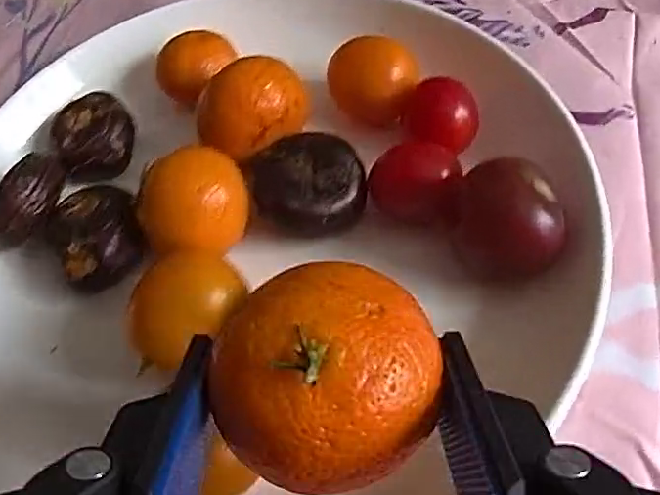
> Suppose the tomato located at (439, 112) stays put and the orange located at (326, 369) is blown away from it. Would the orange located at (326, 369) drift to the right in the photo?
no
> After a quarter turn clockwise, is the orange located at (326, 369) above or below the tomato located at (439, 112)?
above
> Suppose the orange located at (326, 369) and the tomato located at (439, 112) were aligned directly in front of the lens, one behind the other. Which would be hidden, the orange located at (326, 369) or the tomato located at (439, 112)?
the tomato
